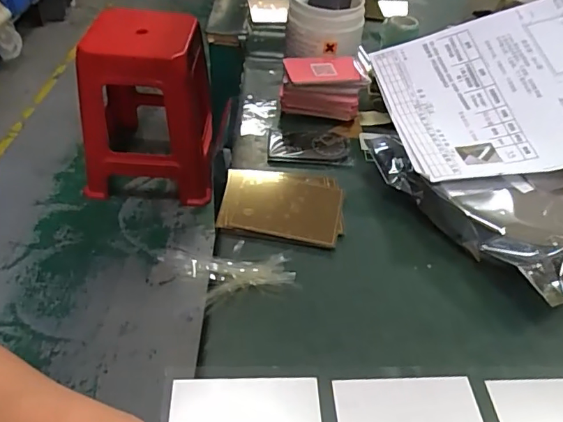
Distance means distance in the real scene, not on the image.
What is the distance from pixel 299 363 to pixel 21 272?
118.6cm

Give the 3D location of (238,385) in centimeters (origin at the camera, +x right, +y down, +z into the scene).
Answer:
(-3.0, 12.2, 34.2)

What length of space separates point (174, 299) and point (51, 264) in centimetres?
36.3

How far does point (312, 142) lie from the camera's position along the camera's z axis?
53.0 cm

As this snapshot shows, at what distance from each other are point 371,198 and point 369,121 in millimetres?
142

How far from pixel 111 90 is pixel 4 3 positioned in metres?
0.651

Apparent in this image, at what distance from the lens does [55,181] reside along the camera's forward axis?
1.605 meters

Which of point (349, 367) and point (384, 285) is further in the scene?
point (384, 285)

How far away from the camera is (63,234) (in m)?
1.401

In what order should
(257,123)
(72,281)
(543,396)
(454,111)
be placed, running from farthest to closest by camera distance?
1. (72,281)
2. (257,123)
3. (454,111)
4. (543,396)

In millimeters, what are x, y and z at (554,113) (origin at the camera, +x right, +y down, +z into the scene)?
(269, -96, 476)

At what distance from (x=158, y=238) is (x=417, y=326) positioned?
113.8 centimetres

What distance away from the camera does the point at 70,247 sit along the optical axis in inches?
53.93

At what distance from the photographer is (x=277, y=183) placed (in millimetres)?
485

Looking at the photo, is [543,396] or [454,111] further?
[454,111]

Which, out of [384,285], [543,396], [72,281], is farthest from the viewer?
[72,281]

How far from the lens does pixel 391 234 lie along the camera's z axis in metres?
0.446

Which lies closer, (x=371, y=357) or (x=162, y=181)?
(x=371, y=357)

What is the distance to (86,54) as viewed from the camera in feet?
4.177

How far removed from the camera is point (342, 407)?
34.5 centimetres

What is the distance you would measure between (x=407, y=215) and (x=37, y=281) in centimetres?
114.2

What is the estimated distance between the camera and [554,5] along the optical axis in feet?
1.742

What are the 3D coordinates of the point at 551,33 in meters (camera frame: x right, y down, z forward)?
(0.289, -0.190, 0.519)
